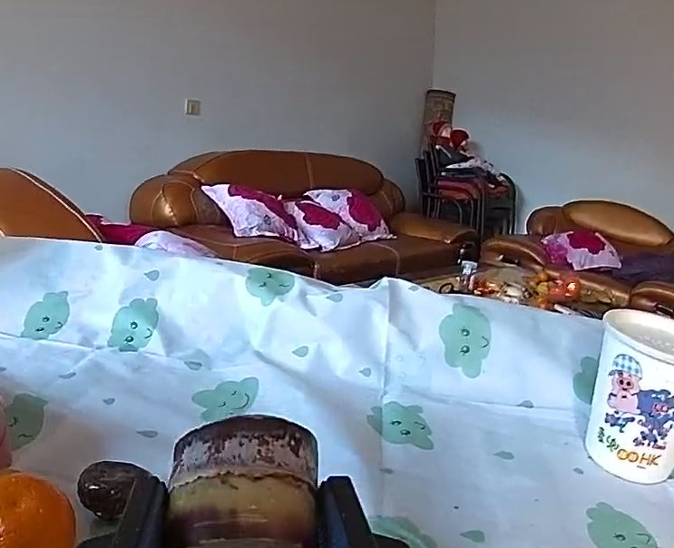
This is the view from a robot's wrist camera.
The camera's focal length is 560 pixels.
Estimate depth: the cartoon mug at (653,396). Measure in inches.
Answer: Approximately 12.3in.
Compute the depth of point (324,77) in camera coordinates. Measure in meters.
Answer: 3.788m from the camera.
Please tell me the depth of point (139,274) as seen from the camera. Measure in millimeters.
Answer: Depth: 498mm.
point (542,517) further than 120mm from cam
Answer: Yes
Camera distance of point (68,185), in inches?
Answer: 99.6in, roughly.
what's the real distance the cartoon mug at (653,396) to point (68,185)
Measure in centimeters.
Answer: Best guess: 274.3cm.
